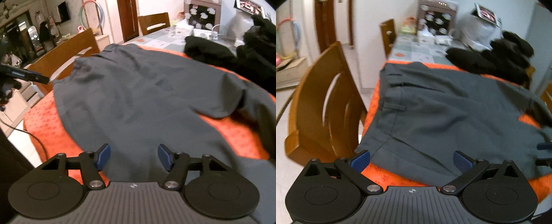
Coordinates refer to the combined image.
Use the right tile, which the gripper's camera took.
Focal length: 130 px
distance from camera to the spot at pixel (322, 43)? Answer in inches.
About 84.1 inches
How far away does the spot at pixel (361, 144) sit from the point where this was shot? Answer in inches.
About 8.6 inches
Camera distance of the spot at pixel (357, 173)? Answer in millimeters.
About 72 millimeters
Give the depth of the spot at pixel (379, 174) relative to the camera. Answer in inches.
About 8.2 inches
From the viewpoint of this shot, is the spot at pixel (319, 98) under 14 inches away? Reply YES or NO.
YES
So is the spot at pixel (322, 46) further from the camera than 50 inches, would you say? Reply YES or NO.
YES
